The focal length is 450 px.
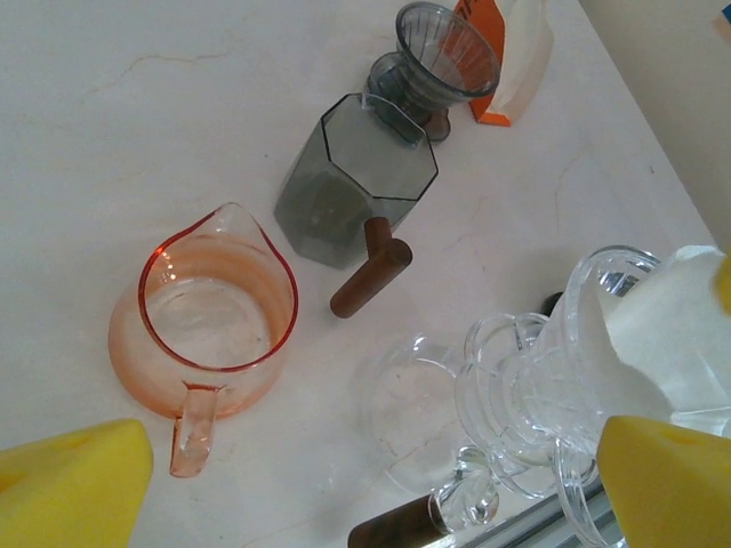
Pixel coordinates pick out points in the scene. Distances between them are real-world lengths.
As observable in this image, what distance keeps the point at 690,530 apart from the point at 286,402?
250 millimetres

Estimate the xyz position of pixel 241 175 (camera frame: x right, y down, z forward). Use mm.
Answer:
(-95, -75, 343)

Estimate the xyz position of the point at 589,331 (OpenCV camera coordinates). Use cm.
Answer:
(8.5, 2.2, 16.9)

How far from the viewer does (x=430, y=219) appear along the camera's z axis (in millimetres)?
409

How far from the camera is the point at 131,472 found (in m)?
0.088

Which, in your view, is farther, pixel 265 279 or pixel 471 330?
pixel 471 330

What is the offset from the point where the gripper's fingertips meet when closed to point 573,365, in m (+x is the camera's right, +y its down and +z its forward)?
(0.077, 0.000, 0.076)

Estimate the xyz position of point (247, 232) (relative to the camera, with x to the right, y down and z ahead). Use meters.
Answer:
(-0.064, -0.022, 0.240)

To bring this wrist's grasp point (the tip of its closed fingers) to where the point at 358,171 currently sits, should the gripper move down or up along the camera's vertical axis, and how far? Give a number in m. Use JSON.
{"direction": "up", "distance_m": 0.096}

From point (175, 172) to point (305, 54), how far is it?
0.615 feet

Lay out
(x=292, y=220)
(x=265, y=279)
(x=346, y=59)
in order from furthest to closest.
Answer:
(x=346, y=59)
(x=292, y=220)
(x=265, y=279)

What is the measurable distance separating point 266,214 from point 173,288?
0.293 feet

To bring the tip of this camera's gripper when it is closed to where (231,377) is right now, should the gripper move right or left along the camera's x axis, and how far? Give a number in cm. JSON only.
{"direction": "left", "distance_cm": 6.4}

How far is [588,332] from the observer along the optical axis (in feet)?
0.555

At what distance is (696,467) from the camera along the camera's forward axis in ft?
0.223

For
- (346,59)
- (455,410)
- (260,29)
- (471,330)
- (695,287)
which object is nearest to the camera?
(695,287)

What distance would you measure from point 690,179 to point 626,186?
0.682 feet

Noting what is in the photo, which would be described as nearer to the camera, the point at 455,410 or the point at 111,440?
the point at 111,440

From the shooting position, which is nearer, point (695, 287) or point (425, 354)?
point (695, 287)

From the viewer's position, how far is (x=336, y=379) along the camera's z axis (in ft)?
1.028

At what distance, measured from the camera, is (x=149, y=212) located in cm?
30.2

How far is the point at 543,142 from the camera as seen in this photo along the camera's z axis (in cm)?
53.9

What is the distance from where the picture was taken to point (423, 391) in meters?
0.339

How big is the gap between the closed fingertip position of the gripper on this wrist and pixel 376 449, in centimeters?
22.9

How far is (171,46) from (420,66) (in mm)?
203

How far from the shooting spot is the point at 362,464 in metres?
0.299

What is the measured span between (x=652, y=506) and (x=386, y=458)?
24.8 centimetres
